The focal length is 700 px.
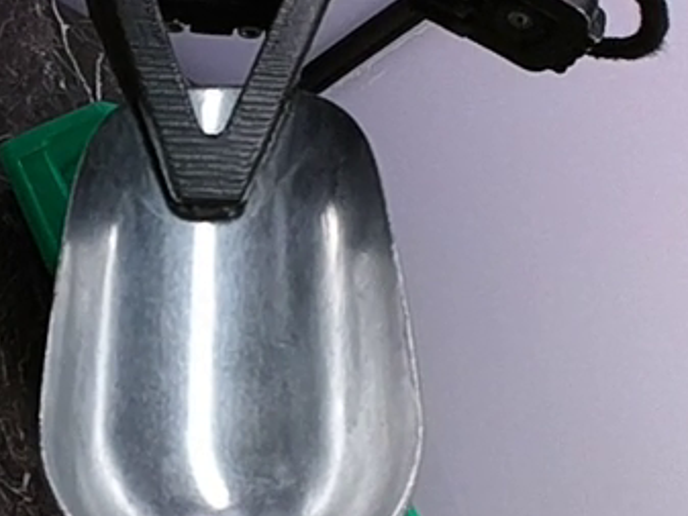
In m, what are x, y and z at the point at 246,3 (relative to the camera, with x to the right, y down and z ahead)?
(-0.022, -0.062, 0.162)

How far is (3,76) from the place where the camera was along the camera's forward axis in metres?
0.45

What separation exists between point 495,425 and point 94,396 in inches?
24.58

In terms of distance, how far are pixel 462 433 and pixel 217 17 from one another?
59.7cm

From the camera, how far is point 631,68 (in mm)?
701

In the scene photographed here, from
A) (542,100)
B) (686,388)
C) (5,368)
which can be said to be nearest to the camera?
(5,368)

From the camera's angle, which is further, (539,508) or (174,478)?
(539,508)

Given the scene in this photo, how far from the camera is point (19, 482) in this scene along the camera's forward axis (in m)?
0.30

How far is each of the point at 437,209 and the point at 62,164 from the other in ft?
1.52

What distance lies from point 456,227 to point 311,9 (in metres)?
0.62

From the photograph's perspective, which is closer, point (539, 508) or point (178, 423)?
point (178, 423)

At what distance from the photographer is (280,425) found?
0.362 ft

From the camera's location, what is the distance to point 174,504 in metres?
0.10

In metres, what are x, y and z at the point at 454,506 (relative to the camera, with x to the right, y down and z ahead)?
(0.116, 0.247, 0.670)

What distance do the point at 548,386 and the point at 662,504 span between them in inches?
6.40

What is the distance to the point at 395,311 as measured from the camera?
0.374 feet

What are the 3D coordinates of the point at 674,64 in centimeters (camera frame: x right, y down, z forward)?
(35.8, -20.4, 67.8)

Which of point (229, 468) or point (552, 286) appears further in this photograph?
point (552, 286)

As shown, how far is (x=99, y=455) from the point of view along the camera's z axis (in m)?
0.09

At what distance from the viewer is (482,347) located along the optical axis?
70.6cm

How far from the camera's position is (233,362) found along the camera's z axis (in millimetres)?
117

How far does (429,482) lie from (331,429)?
0.62m

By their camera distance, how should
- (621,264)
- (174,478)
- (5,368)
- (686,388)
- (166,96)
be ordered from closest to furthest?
1. (174,478)
2. (166,96)
3. (5,368)
4. (686,388)
5. (621,264)
